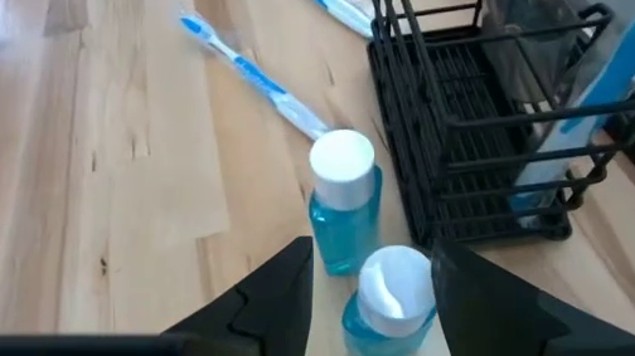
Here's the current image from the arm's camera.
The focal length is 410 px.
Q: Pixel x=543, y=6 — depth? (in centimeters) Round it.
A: Around 17 centimeters.
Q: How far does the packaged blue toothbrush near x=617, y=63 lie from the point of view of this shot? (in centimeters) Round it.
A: Around 12 centimeters.
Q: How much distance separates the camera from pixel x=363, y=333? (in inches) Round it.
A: Around 6 inches.
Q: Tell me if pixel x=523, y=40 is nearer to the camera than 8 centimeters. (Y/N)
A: N.
